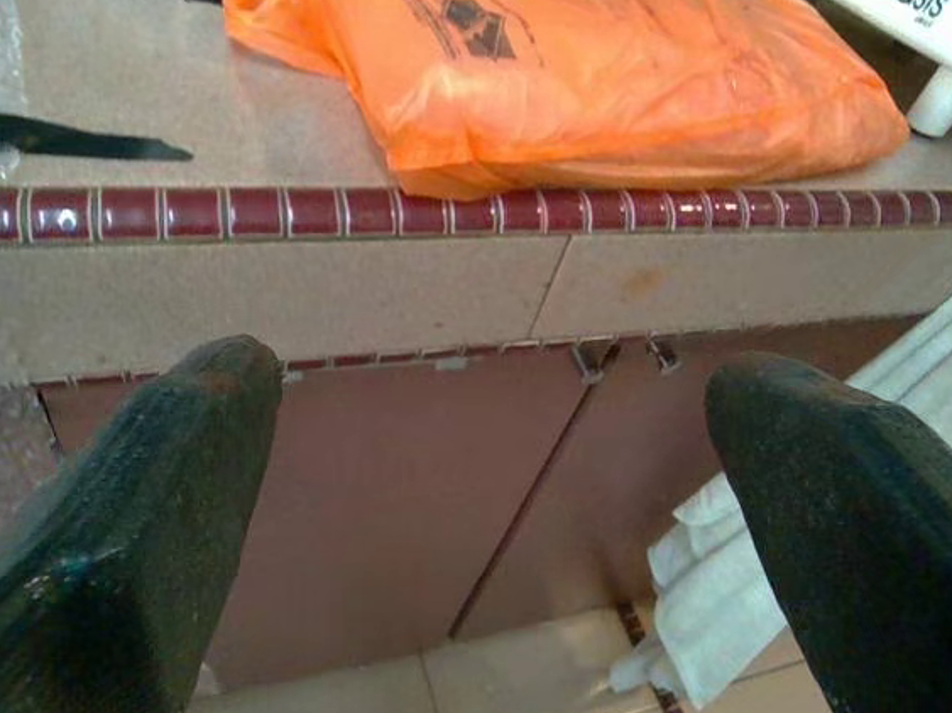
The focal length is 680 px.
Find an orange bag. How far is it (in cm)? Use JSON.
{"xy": [565, 54], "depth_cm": 25.3}
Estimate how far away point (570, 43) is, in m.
0.257
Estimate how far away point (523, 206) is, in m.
0.265
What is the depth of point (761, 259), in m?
0.321
